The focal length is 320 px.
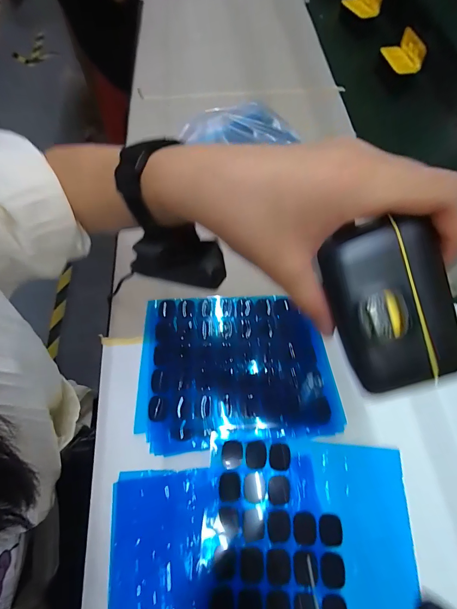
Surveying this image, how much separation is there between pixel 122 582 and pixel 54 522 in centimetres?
13.1

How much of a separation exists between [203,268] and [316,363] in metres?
0.192

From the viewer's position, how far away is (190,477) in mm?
287

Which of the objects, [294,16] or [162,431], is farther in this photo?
[294,16]

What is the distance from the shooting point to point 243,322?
360mm

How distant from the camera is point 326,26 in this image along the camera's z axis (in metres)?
0.846

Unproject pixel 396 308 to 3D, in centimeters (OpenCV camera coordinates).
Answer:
(7.7, 0.2, 14.4)

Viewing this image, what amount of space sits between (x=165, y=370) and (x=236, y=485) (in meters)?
0.130

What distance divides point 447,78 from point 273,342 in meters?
1.170

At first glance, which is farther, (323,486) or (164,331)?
(164,331)

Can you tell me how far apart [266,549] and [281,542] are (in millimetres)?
15

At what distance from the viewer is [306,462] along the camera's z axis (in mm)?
293

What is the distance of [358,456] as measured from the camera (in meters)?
0.292

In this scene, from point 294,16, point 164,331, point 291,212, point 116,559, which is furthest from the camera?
point 294,16

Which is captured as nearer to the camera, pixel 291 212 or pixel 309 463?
pixel 291 212

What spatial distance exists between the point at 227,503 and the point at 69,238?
264mm

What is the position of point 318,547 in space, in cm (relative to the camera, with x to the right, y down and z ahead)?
(7.7, 20.8, 26.1)

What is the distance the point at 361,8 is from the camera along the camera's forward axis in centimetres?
69.4

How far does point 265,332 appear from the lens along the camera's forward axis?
353 millimetres

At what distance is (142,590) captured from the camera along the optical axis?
0.250 m

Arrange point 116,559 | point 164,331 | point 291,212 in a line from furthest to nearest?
1. point 164,331
2. point 116,559
3. point 291,212

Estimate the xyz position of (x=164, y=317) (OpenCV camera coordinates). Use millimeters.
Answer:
(-71, 16, 359)

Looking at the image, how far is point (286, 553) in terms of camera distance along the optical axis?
0.259m
